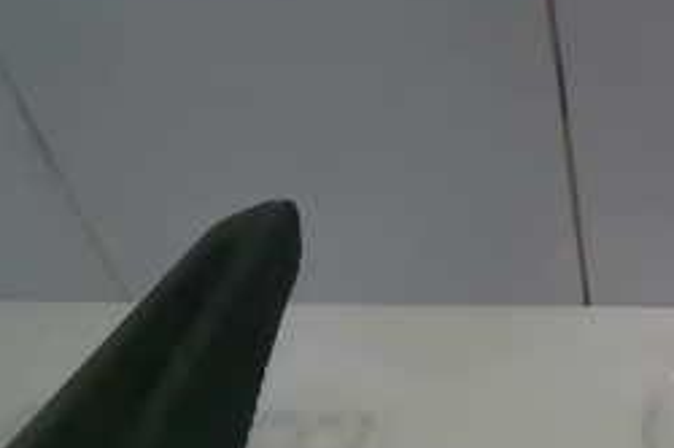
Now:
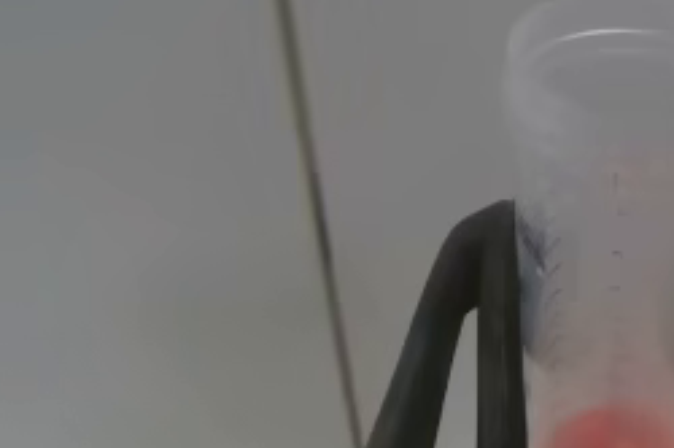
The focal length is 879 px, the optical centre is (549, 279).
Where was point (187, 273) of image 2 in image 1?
[477, 114]
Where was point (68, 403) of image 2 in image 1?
[404, 198]
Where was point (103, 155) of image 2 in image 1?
[434, 41]
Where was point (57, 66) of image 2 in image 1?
out of view
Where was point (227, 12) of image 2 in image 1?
out of view
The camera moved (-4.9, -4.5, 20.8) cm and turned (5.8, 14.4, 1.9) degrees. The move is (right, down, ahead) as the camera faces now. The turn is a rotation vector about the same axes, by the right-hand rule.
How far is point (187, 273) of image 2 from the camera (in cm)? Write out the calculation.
Match in image 1: (477, 114)
Lens distortion: small
Corrected for the turn = (477, 114) rotated by (-5.8, -14.4, -1.9) degrees = (243, 205)
Shift in y = 205 - 273 = -68 px
Pixels from centre = 205 - 279 = -74 px
Depth = (focal length · move down - pixels from centre · move ahead) / shift = (879 · (-4.5) - (-74) · 20.8) / (-68) = (-3955.5 - (-1539.2)) / (-68) = -2416.3 / (-68) = 35.5 cm
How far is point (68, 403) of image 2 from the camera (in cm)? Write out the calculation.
Match in image 1: (404, 198)
Lens distortion: small
Corrected for the turn = (404, 198) rotated by (-5.8, -14.4, -1.9) degrees = (162, 294)
Shift in y = 294 - 403 = -109 px
Pixels from centre = 294 - 279 = 15 px
Depth = (focal length · move down - pixels from centre · move ahead) / shift = (879 · (-4.5) - 15 · 20.8) / (-109) = (-3955.5 - 312) / (-109) = -4267.5 / (-109) = 39.2 cm
